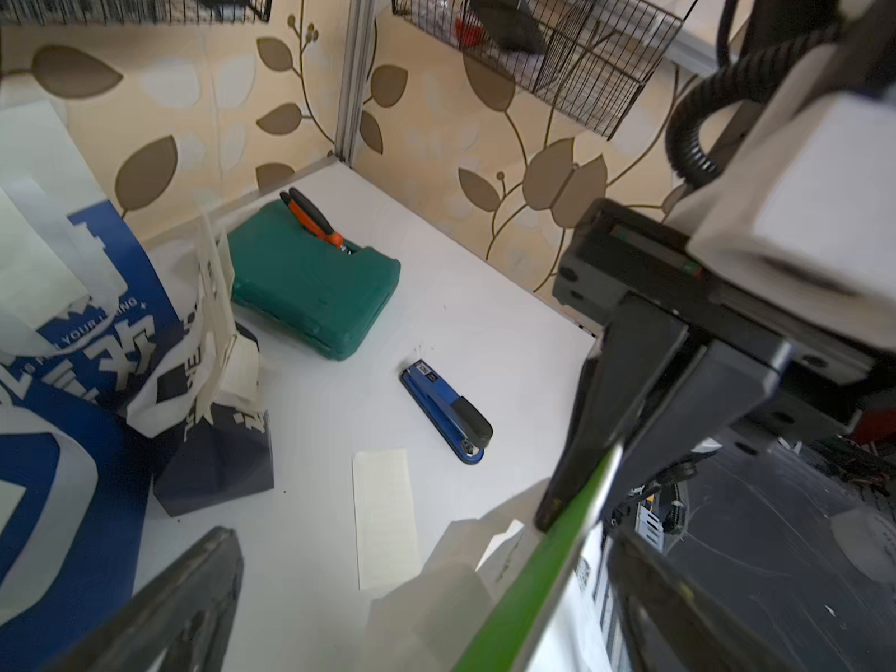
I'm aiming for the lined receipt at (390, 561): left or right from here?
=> left
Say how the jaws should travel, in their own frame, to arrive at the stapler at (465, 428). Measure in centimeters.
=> right 5.4 / down 23.6 / forward 32.6
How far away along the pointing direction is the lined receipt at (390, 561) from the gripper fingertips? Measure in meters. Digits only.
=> 0.202
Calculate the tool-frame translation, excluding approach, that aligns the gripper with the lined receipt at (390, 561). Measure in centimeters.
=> left 3.8 / down 30.9
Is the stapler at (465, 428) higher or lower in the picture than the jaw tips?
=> higher
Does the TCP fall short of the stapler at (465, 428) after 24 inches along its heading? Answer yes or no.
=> no
